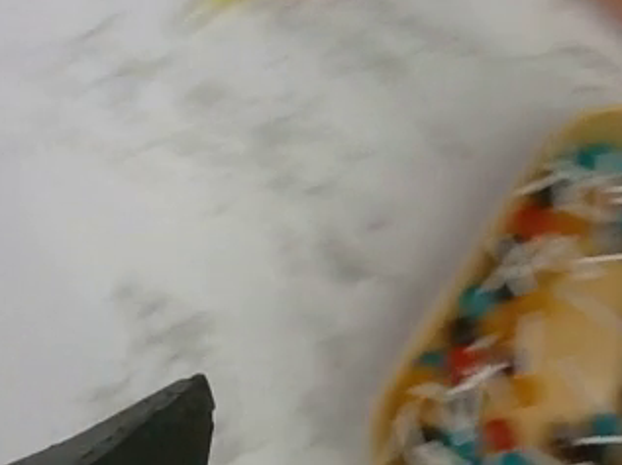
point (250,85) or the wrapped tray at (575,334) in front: the wrapped tray at (575,334)
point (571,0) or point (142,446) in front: point (142,446)
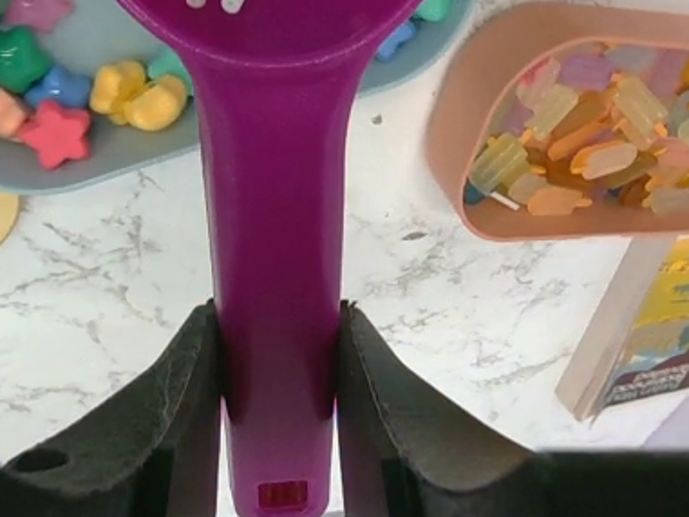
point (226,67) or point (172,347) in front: point (226,67)
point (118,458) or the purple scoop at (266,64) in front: point (118,458)
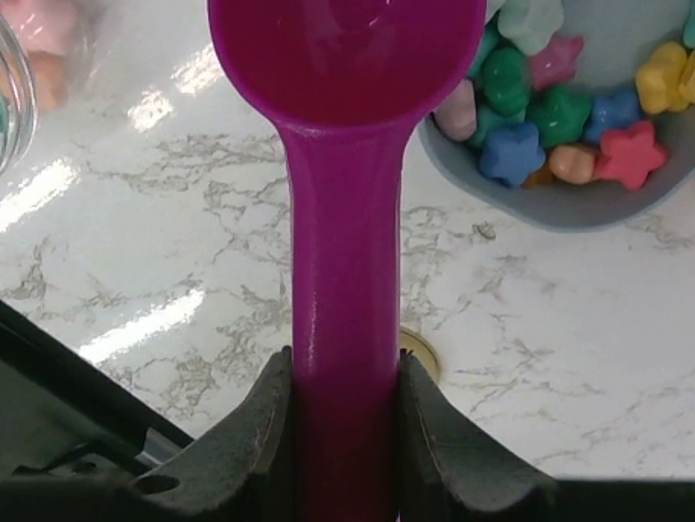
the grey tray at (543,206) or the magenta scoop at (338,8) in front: the magenta scoop
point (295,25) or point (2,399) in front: point (295,25)
